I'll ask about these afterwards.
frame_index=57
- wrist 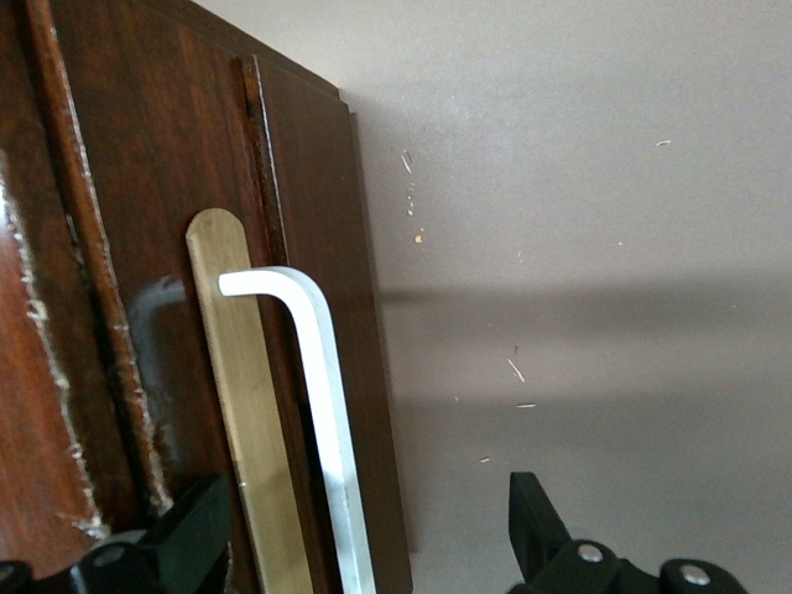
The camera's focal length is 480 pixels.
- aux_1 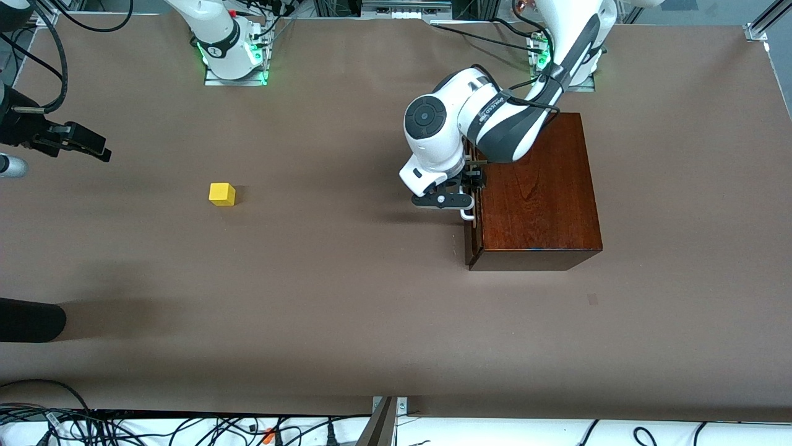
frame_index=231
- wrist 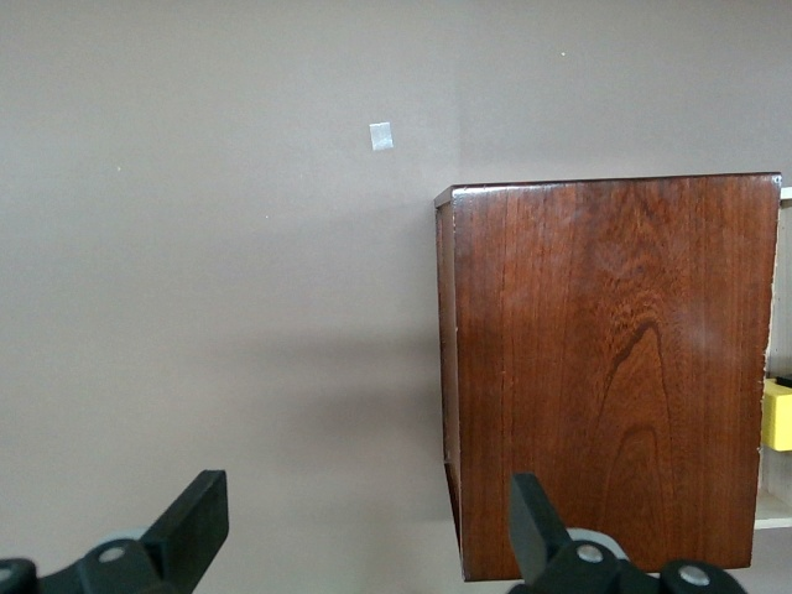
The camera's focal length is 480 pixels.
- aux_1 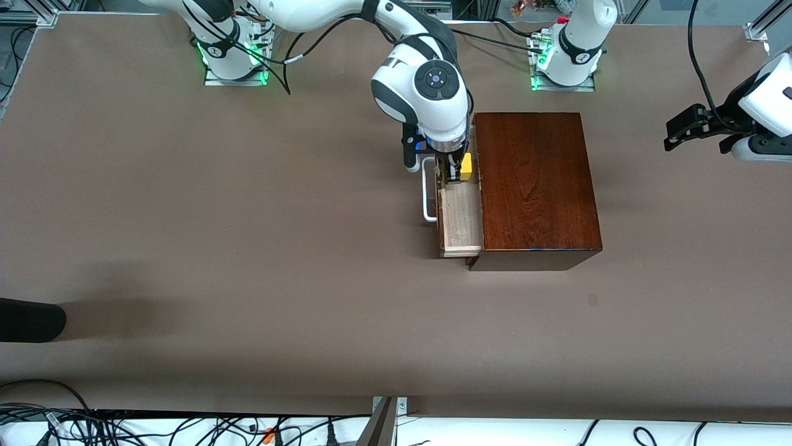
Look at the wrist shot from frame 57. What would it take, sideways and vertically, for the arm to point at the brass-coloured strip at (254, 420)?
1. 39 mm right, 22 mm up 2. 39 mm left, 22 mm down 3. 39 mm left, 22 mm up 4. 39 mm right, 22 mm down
3
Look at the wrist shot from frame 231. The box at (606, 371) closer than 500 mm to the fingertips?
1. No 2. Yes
2
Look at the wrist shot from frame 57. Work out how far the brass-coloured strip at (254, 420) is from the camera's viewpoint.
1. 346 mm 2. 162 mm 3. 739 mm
2
